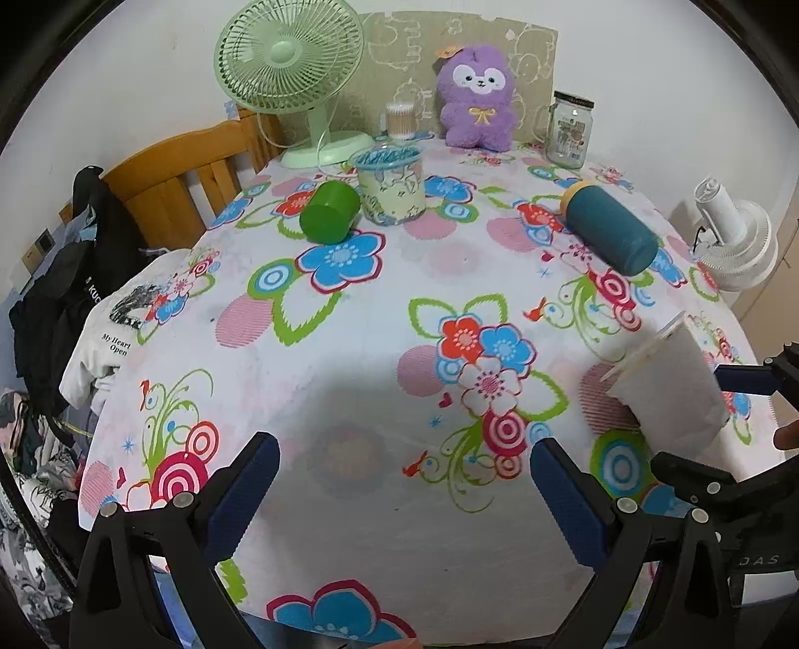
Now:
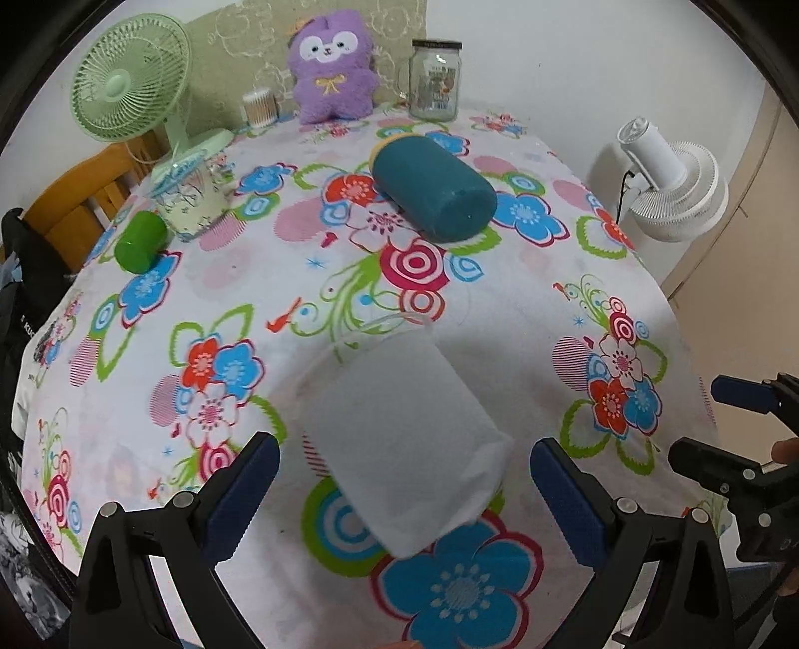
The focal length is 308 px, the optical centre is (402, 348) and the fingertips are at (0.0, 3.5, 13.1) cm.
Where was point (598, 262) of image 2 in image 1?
[706, 303]
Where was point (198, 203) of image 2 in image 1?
[414, 191]
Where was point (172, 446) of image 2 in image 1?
[442, 416]
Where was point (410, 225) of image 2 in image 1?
[598, 257]
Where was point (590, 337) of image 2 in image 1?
[711, 353]
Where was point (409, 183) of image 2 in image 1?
[608, 227]
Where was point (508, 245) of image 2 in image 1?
[658, 283]
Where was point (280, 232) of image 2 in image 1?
[498, 239]
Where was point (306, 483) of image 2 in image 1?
[589, 440]
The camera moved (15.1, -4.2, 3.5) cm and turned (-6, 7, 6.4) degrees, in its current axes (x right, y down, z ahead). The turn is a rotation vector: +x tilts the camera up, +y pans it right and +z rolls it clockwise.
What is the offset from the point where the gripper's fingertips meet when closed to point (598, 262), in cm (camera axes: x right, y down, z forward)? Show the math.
Match in image 1: (706, 303)
Lens distortion: too large to triangulate
Depth by eye ≈ 22.2 cm
Right of the camera ≈ 17.1 cm
Down from the camera ≈ -7.5 cm
From the fingertips = (right, down, depth) - fingertips = (17.1, -7.5, 22.2) - (0.0, 3.5, 13.1) = (17.1, -11.0, 9.1) cm
Is that point where the fingertips would close? no
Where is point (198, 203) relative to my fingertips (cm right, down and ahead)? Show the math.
Match in image 1: (414, 191)
Lens distortion: too large to triangulate
Depth by eye ≈ 21.6 cm
Right of the camera ≈ -19.0 cm
Down from the camera ≈ -13.5 cm
From the fingertips = (right, down, depth) - fingertips = (-19.0, -13.5, 21.6) - (0.0, 3.5, 13.1) = (-19.0, -17.0, 8.5) cm
Is that point where the fingertips would close? no
